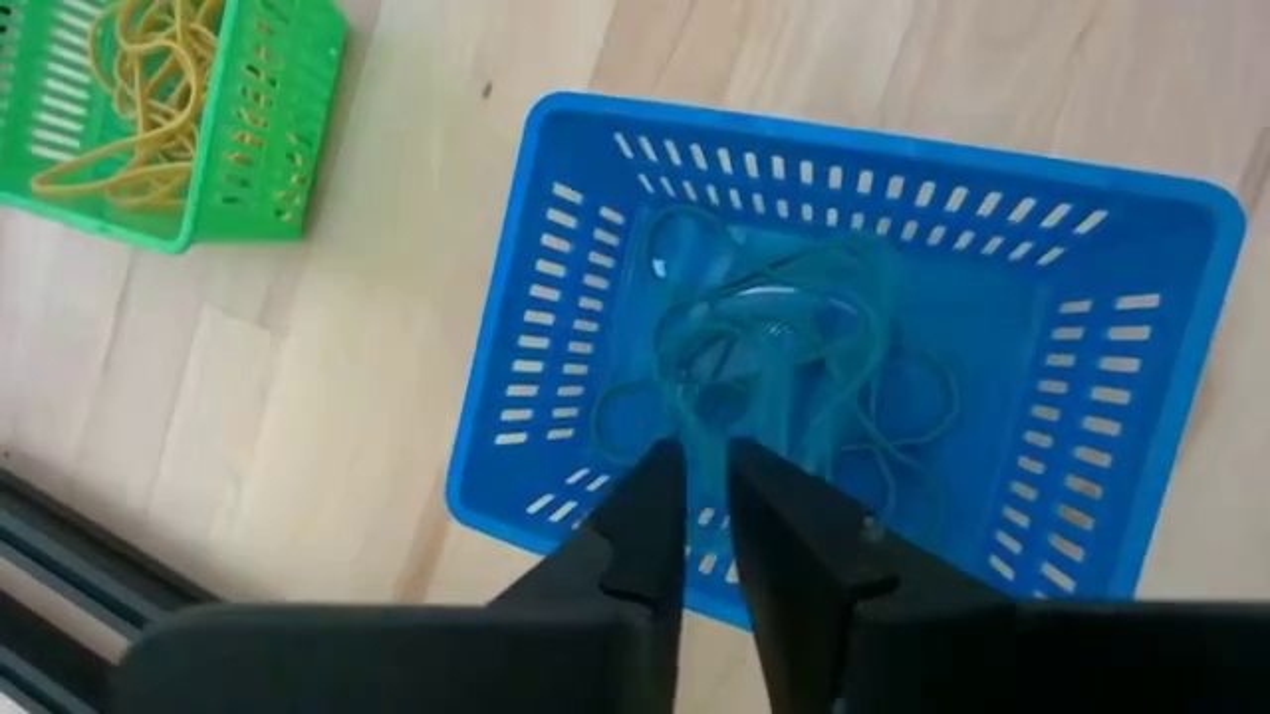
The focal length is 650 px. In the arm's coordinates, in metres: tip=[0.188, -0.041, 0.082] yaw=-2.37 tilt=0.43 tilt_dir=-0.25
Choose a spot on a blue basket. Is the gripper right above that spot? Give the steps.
Blue basket: at (1068, 256)
Spot straight below the gripper: (745, 429)
Offset right in the picture ≈ 0.081 m
Offset up in the picture ≈ 0.046 m
Picture right, in the arm's axes = (cos(yaw), sin(yaw)) = (cos(-2.37), sin(-2.37)) = (-0.717, -0.697)
Picture up, in the arm's axes = (-sin(yaw), cos(yaw)) = (0.697, -0.717)
Move = offset right * picture right + offset up * picture up = 0.081 * (-0.717, -0.697) + 0.046 * (0.697, -0.717) = (-0.026, -0.089) m
Goal = tip + move = (0.188, -0.041) + (-0.026, -0.089) = (0.162, -0.130) m
Distance to move = sqrt((-0.026)^2 + (-0.089)^2) = 0.093 m
Lined up (within 0.02 m)? 0.093 >= 0.02, so no
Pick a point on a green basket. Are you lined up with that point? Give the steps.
Green basket: at (274, 70)
Spot straight below the gripper: (745, 429)
Offset right in the picture ≈ -0.155 m
Offset up in the picture ≈ 0.120 m
Picture right, in the arm's axes = (cos(yaw), sin(yaw)) = (cos(-2.37), sin(-2.37)) = (-0.717, -0.697)
Picture up, in the arm's axes = (-sin(yaw), cos(yaw)) = (0.697, -0.717)
Move = offset right * picture right + offset up * picture up = -0.155 * (-0.717, -0.697) + 0.120 * (0.697, -0.717) = (0.195, 0.022) m
Goal = tip + move = (0.188, -0.041) + (0.195, 0.022) = (0.383, -0.019) m
Distance to move = sqrt(0.195^2 + 0.022^2) = 0.196 m
Lined up (within 0.02 m)? 0.196 >= 0.02, so no
